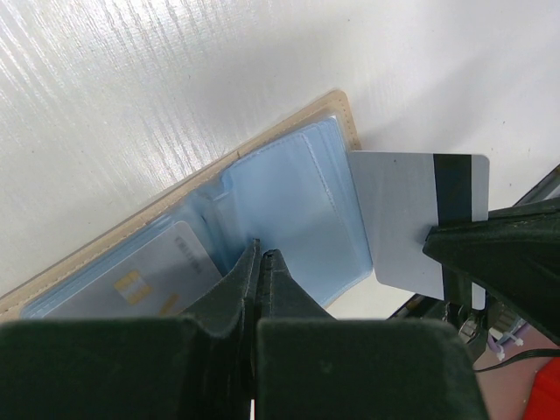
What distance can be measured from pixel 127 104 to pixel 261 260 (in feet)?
0.228

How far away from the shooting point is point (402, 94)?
17.7 centimetres

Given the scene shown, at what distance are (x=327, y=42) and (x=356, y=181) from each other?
0.205 ft

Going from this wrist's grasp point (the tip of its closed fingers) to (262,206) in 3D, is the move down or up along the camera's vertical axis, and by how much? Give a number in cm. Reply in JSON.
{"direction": "up", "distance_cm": 2.2}

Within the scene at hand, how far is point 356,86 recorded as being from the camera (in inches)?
6.25

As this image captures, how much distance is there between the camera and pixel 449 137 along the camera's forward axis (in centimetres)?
21.2

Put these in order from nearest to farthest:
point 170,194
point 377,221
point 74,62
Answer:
point 74,62
point 170,194
point 377,221

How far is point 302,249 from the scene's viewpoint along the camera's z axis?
16.1 centimetres

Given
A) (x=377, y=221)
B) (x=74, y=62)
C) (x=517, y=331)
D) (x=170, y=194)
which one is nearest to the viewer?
(x=74, y=62)

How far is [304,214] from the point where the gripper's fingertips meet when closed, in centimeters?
2.6

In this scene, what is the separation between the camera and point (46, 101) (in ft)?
0.320

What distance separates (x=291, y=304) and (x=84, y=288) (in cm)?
7.2

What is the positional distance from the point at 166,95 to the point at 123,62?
1.6 cm

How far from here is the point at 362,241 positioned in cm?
18.0

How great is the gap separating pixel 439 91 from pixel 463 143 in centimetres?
4.8

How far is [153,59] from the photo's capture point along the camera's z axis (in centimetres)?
10.9

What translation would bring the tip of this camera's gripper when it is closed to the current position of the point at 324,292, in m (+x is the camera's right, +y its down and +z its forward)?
(0.028, 0.022, 0.029)

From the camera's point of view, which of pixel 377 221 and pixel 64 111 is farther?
pixel 377 221

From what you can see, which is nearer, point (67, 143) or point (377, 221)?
point (67, 143)

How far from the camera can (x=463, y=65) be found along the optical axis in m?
0.198

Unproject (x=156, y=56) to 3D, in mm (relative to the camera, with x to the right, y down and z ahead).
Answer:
(-41, -51, 110)

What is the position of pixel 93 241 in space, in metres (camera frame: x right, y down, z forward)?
(-0.064, 0.009, 0.115)

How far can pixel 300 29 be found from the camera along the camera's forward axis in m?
0.135

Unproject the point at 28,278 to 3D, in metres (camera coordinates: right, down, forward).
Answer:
(-0.081, 0.021, 0.108)

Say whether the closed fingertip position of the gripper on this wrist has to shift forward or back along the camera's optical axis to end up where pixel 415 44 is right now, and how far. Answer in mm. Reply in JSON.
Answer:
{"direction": "forward", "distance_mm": 23}

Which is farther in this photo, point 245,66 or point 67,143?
point 245,66

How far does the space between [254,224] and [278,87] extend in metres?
0.057
